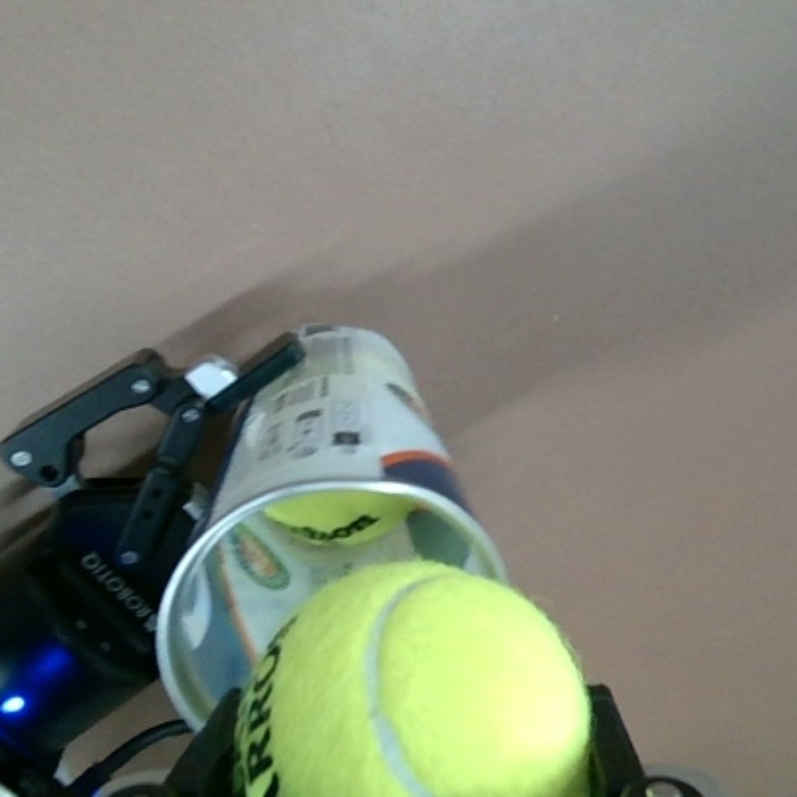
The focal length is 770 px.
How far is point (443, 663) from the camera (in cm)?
12.5
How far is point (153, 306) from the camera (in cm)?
32.9
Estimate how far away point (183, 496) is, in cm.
28.6
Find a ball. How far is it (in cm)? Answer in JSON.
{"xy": [417, 734], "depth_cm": 11.7}
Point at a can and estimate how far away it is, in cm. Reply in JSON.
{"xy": [338, 522], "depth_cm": 23.4}
